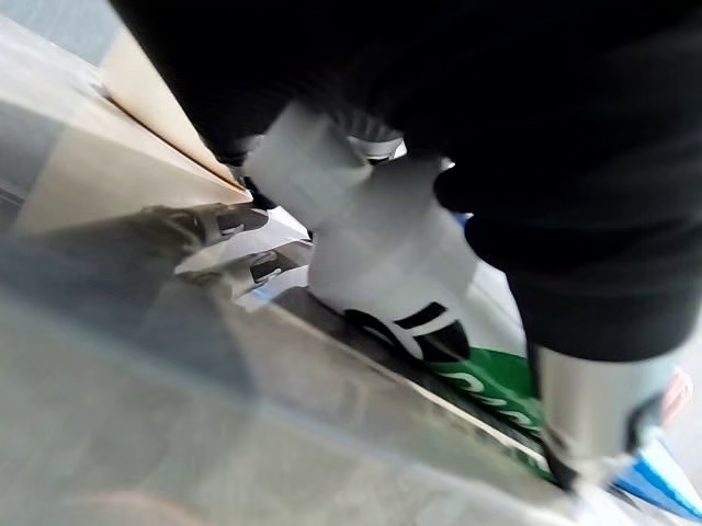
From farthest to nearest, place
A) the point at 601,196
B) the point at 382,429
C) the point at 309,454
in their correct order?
the point at 382,429
the point at 309,454
the point at 601,196

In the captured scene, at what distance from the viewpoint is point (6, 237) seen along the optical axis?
74 millimetres

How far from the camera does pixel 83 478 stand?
57 mm

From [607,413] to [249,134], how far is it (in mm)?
114

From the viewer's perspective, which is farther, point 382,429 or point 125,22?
point 382,429

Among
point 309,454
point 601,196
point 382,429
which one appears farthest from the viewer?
point 382,429

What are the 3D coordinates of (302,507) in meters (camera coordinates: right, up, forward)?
(-0.011, -0.045, 0.068)

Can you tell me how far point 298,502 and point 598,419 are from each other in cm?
7.9

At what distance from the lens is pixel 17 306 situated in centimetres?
6.1

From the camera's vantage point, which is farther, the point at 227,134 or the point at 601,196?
the point at 227,134

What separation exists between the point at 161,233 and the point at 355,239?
6.9 centimetres

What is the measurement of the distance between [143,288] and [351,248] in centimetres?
6.0

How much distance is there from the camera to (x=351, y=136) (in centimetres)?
8.6

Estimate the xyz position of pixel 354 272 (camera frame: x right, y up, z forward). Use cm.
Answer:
(-0.1, 0.4, 12.7)

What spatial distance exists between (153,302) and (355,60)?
0.07 metres

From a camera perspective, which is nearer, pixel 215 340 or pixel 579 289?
pixel 579 289

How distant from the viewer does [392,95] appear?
0.05 metres

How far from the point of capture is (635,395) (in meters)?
0.08

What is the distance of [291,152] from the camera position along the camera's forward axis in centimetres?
8.2

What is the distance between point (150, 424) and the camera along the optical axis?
0.07 m

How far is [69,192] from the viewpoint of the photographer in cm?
12.1

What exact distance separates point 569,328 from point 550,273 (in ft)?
0.06

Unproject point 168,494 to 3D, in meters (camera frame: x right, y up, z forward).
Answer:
(-0.033, -0.037, 0.060)
